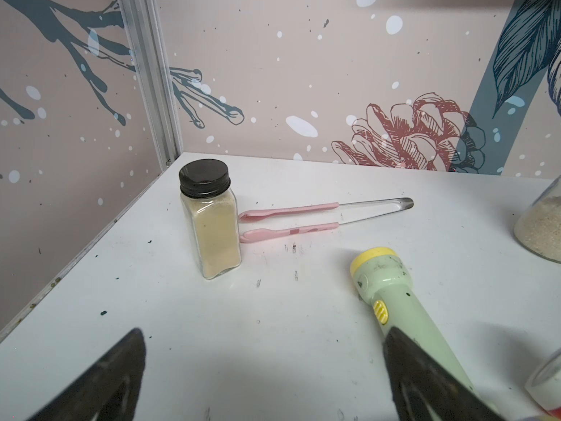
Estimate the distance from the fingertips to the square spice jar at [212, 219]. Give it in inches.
5.0 in

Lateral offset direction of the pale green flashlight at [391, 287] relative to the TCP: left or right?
right

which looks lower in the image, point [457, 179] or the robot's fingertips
the robot's fingertips

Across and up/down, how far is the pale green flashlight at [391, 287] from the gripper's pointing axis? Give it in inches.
right: 4.1 in and down: 2.3 in

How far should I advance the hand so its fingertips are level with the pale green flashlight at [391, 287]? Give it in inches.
3.3 in

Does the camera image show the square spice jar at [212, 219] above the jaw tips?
yes

